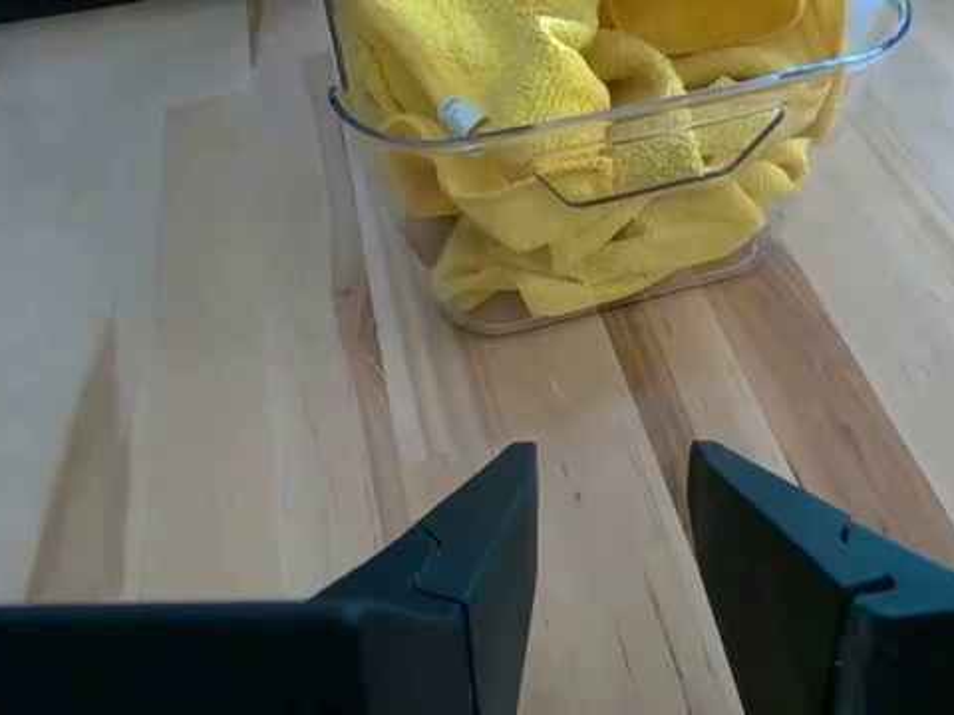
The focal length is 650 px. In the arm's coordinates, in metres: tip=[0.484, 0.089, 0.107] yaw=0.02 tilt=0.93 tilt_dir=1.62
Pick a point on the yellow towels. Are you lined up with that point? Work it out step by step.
Yellow towels: at (569, 100)
Spot straight below the gripper: (610, 610)
Error right in the picture ≈ -0.008 m
Error up in the picture ≈ 0.112 m
Picture right, in the arm's axes = (cos(yaw), sin(yaw)) = (cos(0.02), sin(0.02)) = (1.000, 0.020)
Picture up, in the arm's axes = (-sin(yaw), cos(yaw)) = (-0.020, 1.000)
Move = error right × picture right + error up × picture up = -0.008 × (1.000, 0.020) + 0.112 × (-0.020, 1.000) = (-0.010, 0.112) m
Goal = tip + move = (0.484, 0.089) + (-0.010, 0.112) = (0.474, 0.201) m
Length of the move = √((-0.010)² + 0.112²) = 0.112 m
Lined up (within 0.02 m)? 0.112 ≥ 0.02, so no
